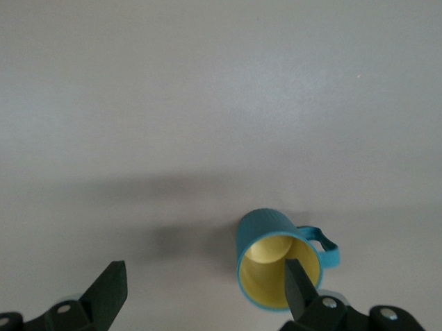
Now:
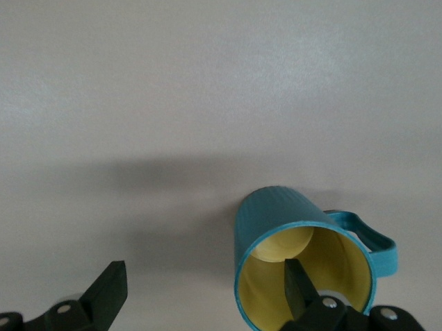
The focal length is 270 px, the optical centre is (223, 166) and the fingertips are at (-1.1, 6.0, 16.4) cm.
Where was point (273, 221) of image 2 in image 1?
[261, 230]
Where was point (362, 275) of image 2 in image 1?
[315, 271]
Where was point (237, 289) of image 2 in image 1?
[239, 279]
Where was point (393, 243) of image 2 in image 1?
[336, 246]
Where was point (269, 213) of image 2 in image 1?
[258, 225]
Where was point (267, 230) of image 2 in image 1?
[256, 236]
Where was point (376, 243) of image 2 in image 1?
[327, 247]
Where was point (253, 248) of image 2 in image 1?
[248, 248]
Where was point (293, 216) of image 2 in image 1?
[276, 227]
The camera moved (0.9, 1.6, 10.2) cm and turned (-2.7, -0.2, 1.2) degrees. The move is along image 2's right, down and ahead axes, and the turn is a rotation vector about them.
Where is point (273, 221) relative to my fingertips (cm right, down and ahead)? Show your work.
Same point in image 1: (261, 230)
Lens distortion: small, but the parallax is too slight for a reliable depth
Depth: about 16.2 cm
Right of the camera = (x - centre x) * depth / focal length = (273 - 223) * 16.2 / 270 = 3.0 cm
Down from the camera = (y - centre y) * depth / focal length = (221 - 166) * 16.2 / 270 = 3.3 cm
Offset = (right, down, depth) - fingertips = (3.0, 3.3, 16.2) - (-1.1, 6.0, 16.4) = (4.1, -2.7, -0.2) cm
If I closed now, would that point be between the fingertips? no
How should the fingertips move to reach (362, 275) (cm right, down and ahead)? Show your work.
Same point in image 1: (315, 271)
Lens distortion: small
Corrected for the turn = (315, 271) rotated by (2.7, 0.2, -1.2) degrees = (317, 255)
Disparity in x = 317 - 362 = -45 px
Pixels from centre = 317 - 223 = 94 px
Depth = (focal length * move right - pixels from centre * move ahead) / disparity = (270 * 0.9 - 94 * 10.2) / (-45) = (243 - 958.8) / (-45) = -715.8 / (-45) = 15.9 cm
Right of the camera = (x - centre x) * depth / focal length = (362 - 223) * 15.9 / 270 = 8.2 cm
Down from the camera = (y - centre y) * depth / focal length = (275 - 166) * 15.9 / 270 = 6.4 cm
Offset = (right, down, depth) - fingertips = (8.2, 6.4, 15.9) - (-1.1, 6.0, 16.4) = (9.3, 0.4, -0.5) cm
If I closed now, would that point be between the fingertips? no
